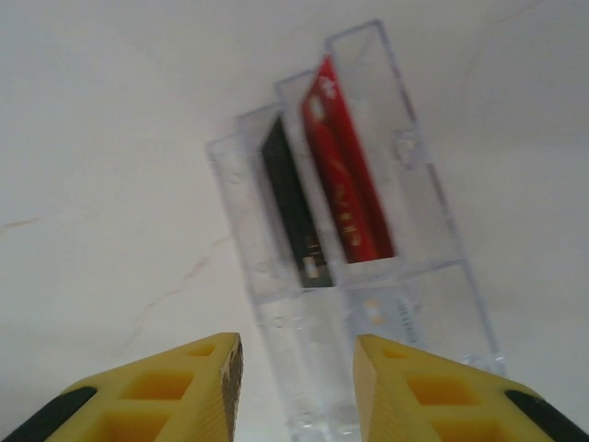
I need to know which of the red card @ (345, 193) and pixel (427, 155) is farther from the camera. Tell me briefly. Farther: pixel (427, 155)
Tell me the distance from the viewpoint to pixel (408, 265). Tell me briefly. 22.8 centimeters from the camera.
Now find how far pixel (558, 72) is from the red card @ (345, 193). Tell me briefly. approx 17.9 centimeters
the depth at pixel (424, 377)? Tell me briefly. I'd say 7.1 centimeters.
